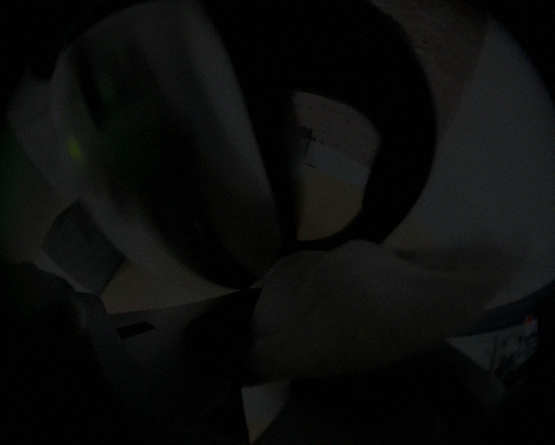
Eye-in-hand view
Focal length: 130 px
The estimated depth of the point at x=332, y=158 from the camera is 1.34 metres.
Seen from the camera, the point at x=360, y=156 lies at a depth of 1.12 metres.
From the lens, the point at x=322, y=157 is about 1.39 metres away.
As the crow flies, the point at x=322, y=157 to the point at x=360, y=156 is 0.43 metres.
